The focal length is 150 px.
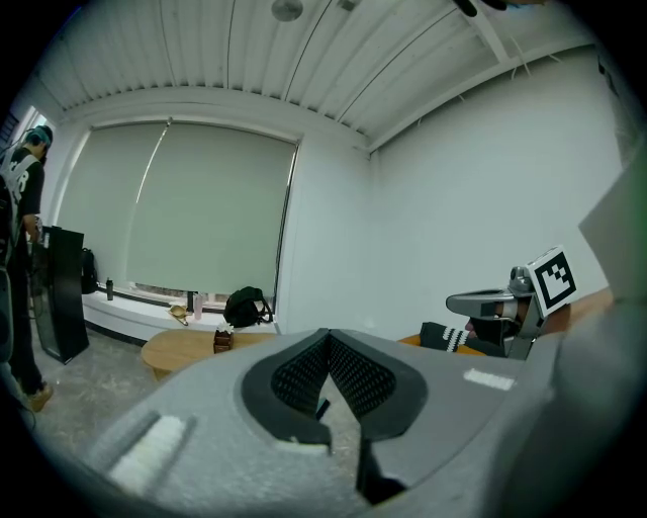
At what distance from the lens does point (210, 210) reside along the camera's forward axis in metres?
1.303

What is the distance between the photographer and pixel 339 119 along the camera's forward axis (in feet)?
5.204

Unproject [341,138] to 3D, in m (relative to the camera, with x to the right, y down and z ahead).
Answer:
(0.199, -1.546, 1.688)

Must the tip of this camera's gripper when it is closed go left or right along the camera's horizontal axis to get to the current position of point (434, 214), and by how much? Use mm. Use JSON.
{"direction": "right", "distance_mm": 975}

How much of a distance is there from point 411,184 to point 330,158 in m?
1.001

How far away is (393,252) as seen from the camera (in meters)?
1.563

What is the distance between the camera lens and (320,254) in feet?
5.273

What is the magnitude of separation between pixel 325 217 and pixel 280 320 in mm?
1169

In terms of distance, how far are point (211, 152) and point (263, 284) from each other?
5.258 feet

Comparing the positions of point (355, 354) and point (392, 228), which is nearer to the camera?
point (355, 354)

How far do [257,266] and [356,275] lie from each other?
1130 millimetres

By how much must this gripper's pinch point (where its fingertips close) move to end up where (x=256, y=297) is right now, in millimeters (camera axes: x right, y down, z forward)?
(-655, 329, 1213)

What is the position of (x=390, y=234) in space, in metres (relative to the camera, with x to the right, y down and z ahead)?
(0.724, -0.254, 1.623)

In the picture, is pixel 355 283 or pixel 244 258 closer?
pixel 244 258

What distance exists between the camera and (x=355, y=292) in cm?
179.5

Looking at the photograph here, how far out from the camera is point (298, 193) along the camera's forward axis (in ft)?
4.943

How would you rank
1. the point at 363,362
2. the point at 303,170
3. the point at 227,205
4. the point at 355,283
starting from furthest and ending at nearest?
the point at 355,283 > the point at 303,170 > the point at 227,205 > the point at 363,362

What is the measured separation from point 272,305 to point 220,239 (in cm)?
89.3

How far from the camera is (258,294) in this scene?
1.363 m

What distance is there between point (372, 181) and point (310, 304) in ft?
5.722

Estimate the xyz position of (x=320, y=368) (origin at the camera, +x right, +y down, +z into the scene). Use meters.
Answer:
(-0.003, 0.078, 0.092)

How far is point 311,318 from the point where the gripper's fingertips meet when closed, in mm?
1567

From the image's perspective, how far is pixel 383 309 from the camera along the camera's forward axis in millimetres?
1573

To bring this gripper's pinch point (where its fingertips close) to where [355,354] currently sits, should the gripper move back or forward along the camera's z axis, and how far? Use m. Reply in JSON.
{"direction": "back", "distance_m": 0.031}

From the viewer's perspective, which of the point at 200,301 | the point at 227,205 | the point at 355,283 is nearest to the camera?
the point at 200,301

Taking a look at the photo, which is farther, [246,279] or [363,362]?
[246,279]

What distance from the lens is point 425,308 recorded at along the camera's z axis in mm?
1166
